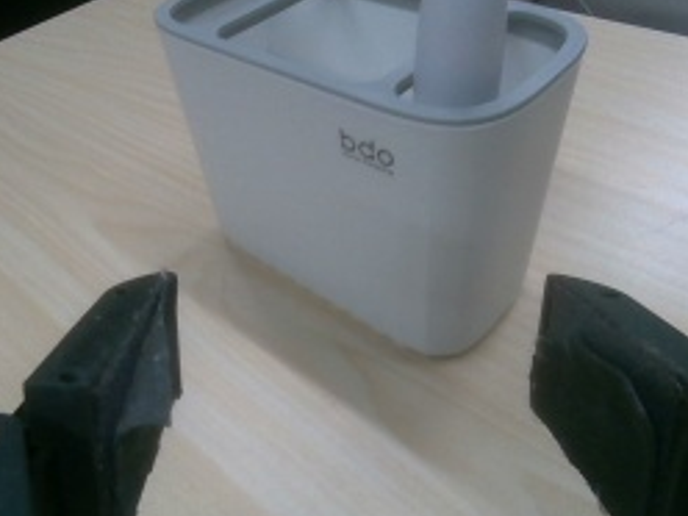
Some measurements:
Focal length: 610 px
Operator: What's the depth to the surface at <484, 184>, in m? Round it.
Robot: Roughly 0.18 meters from the viewpoint.
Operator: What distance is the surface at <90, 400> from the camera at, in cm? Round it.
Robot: Roughly 6 centimeters from the viewpoint.
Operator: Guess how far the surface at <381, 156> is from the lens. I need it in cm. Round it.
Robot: The camera is 18 centimeters from the surface at <381, 156>.
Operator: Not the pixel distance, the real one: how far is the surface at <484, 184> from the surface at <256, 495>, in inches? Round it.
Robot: They're about 5 inches apart.
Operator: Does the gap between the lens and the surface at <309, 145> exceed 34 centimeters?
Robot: Nope.
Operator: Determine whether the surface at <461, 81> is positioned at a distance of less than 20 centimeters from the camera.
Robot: Yep.
